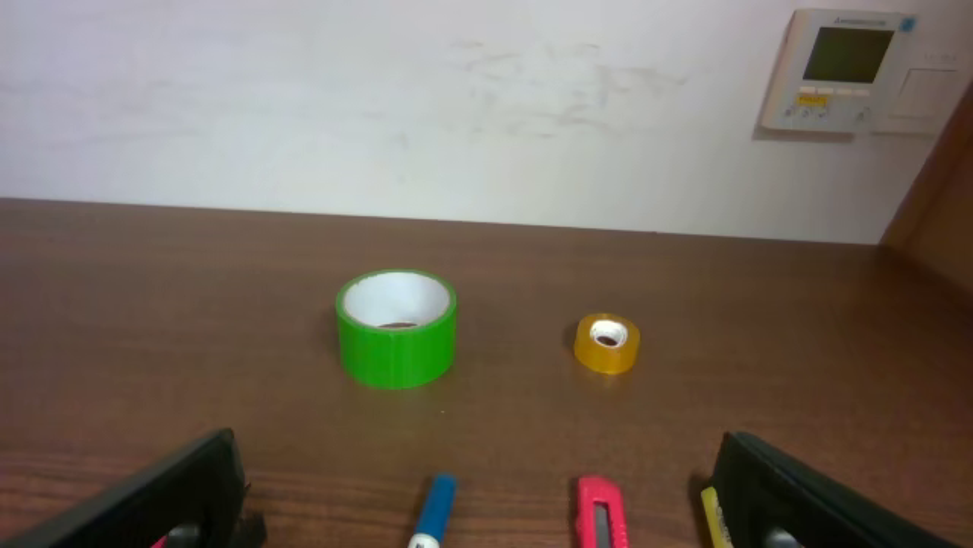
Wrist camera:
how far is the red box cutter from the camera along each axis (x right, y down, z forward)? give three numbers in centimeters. (6.5, 13.5, 26.3)
